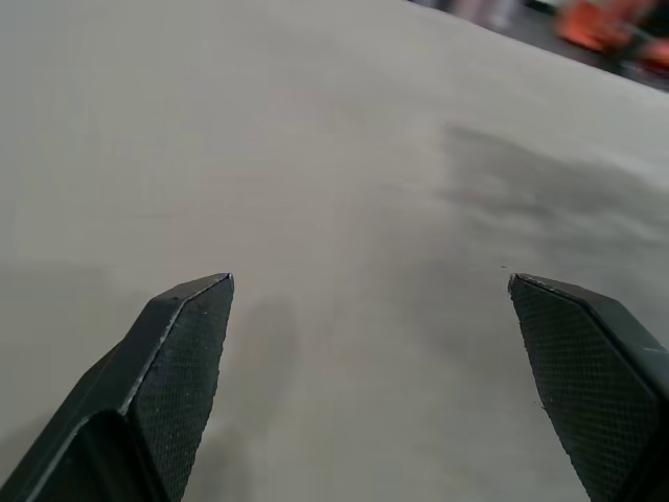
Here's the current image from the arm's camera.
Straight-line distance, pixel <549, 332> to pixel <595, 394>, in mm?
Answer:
17
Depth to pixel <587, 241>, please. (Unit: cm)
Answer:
29.8
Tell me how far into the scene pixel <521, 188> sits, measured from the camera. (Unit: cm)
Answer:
32.3
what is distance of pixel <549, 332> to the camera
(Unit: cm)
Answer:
8.6
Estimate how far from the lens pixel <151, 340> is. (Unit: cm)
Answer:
6.6
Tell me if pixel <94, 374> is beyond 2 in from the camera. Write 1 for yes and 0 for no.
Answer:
1
